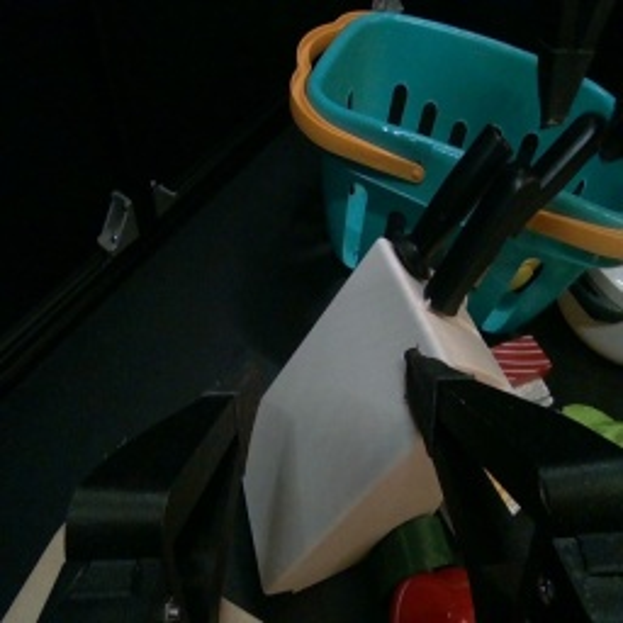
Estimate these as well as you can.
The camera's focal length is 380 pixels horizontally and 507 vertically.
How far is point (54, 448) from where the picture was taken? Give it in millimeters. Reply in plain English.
Its depth is about 237 millimetres.
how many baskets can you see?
there's one basket.
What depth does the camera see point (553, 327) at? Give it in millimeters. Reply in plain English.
Approximately 341 millimetres.
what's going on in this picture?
a robot gripper's black fingers are on either side of a white knife block with black handles, with a teal basket and a few other colorful items behind and beside it.
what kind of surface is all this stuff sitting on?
it's all on a dark, black-looking surface.
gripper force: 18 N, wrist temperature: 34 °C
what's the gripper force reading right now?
18 N
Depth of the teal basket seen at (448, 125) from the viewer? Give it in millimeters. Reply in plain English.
Maybe 371 millimetres.
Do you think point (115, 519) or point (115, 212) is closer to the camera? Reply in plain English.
The nearer one is point (115, 519).
